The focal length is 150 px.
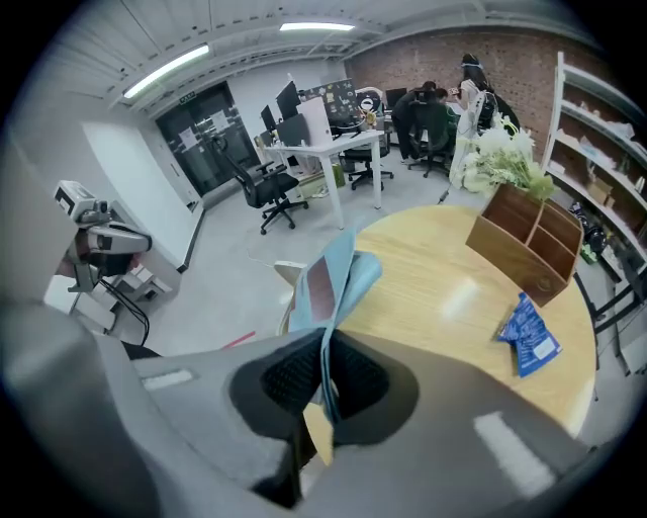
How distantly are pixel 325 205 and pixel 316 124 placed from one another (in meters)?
1.019

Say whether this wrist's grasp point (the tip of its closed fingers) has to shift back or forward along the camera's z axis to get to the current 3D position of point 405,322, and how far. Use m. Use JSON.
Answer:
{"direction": "forward", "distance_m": 0.087}

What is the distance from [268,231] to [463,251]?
6.011 ft

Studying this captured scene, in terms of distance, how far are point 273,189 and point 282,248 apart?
1.950ft

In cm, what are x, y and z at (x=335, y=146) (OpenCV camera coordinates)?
(5.4, -75.1, 92.2)

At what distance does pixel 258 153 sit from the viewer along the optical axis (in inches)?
131.23

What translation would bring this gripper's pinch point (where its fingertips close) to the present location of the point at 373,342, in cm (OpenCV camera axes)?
(3.5, 0.0, -2.4)

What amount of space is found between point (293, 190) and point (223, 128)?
284.0cm

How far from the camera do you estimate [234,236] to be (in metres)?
1.913

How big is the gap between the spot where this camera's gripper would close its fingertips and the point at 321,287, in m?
0.032

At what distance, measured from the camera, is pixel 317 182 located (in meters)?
2.000

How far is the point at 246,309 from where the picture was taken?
1.108m

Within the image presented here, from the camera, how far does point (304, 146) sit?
106.1cm

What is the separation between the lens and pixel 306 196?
2070 millimetres

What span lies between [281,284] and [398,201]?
1.496m

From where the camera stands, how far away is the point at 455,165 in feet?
4.649

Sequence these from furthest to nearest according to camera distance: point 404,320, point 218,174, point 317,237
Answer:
1. point 218,174
2. point 317,237
3. point 404,320

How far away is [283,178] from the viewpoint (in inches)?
61.10

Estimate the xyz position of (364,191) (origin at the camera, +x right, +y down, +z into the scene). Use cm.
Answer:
(48.4, -82.5, 187.4)

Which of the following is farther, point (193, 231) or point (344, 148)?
point (193, 231)

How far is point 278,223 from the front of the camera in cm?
182.9

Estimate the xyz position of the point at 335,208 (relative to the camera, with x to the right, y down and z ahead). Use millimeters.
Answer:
(70, -410, 1319)

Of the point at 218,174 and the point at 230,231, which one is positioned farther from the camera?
the point at 218,174

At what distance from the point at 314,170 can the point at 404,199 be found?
4.032 feet

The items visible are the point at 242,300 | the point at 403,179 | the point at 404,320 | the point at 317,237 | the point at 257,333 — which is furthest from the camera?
the point at 403,179

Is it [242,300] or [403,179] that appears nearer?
[242,300]

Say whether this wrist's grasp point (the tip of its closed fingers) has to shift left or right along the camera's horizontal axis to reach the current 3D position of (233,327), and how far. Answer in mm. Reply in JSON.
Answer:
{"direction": "left", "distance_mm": 731}
